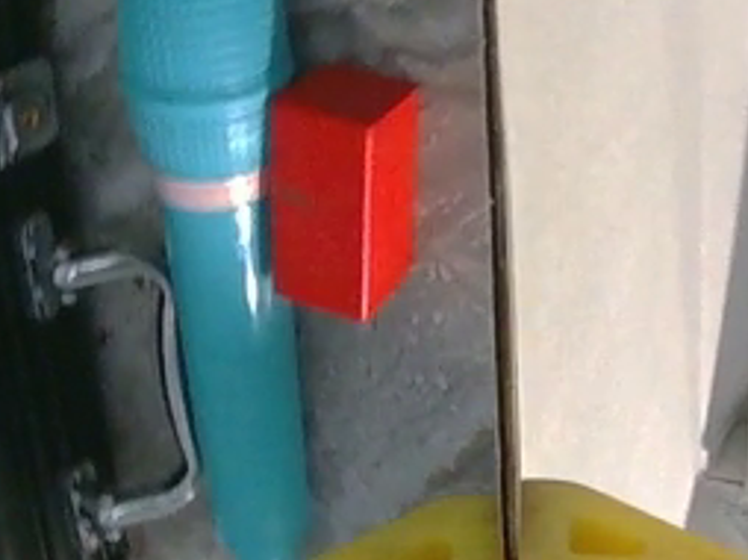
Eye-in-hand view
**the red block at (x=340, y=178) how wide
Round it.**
4 centimetres

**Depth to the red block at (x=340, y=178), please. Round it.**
29 centimetres

